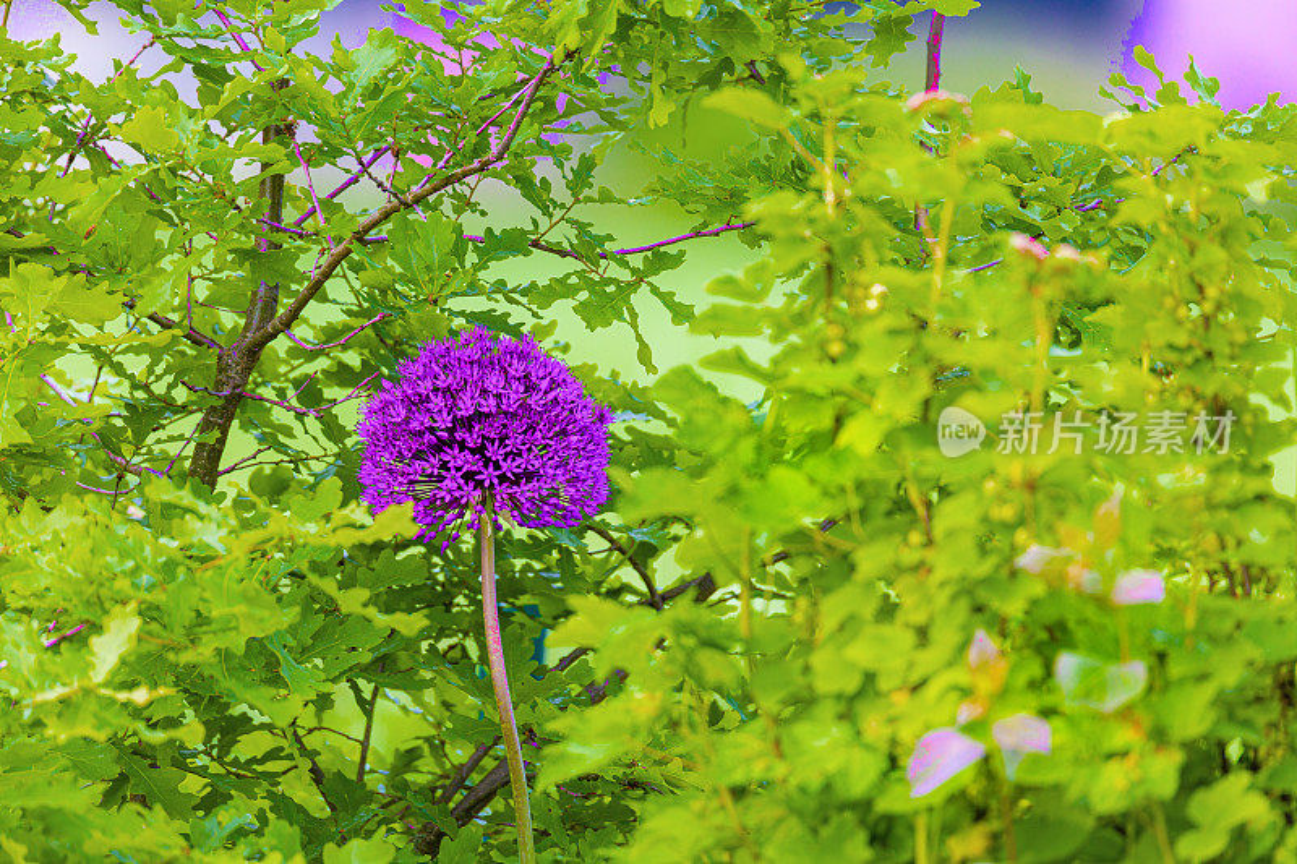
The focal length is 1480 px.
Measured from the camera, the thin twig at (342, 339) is 73.8 cm away.
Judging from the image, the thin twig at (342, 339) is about 4.5 cm long.
